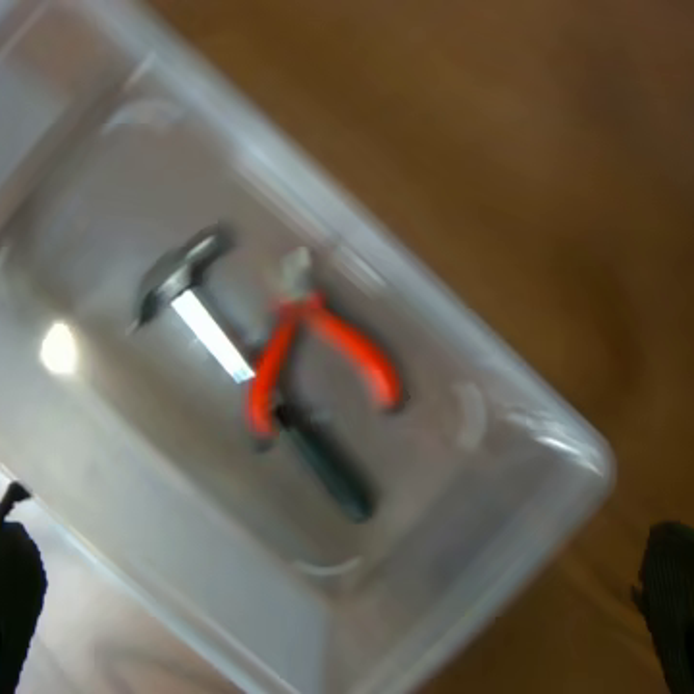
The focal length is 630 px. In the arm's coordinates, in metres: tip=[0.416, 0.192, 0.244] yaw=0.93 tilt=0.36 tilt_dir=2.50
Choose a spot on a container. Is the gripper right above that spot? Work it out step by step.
Container: at (68, 147)
Where the gripper would land: (338, 372)
Error right in the picture ≈ -0.150 m
Error up in the picture ≈ 0.125 m
Picture right, in the arm's axes = (cos(yaw), sin(yaw)) = (cos(0.93), sin(0.93)) = (0.598, 0.802)
Picture up, in the arm's axes = (-sin(yaw), cos(yaw)) = (-0.802, 0.598)
Move = error right × picture right + error up × picture up = -0.150 × (0.598, 0.802) + 0.125 × (-0.802, 0.598) = (-0.190, -0.046) m
Target = tip + move = (0.416, 0.192) + (-0.190, -0.046) = (0.226, 0.146) m
Length of the move = √((-0.190)² + (-0.046)²) = 0.195 m
Lined up (within 0.02 m)? 0.195 ≥ 0.02, so no
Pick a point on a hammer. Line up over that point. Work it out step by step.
Hammer: at (172, 280)
Where the gripper would land: (338, 372)
Error right in the picture ≈ -0.093 m
Error up in the picture ≈ 0.051 m
Picture right, in the arm's axes = (cos(yaw), sin(yaw)) = (cos(0.93), sin(0.93)) = (0.598, 0.802)
Picture up, in the arm's axes = (-sin(yaw), cos(yaw)) = (-0.802, 0.598)
Move = error right × picture right + error up × picture up = -0.093 × (0.598, 0.802) + 0.051 × (-0.802, 0.598) = (-0.097, -0.044) m
Target = tip + move = (0.416, 0.192) + (-0.097, -0.044) = (0.319, 0.148) m
Length of the move = √((-0.097)² + (-0.044)²) = 0.107 m
Lined up already (within 0.02 m)? 0.107 ≥ 0.02, so no
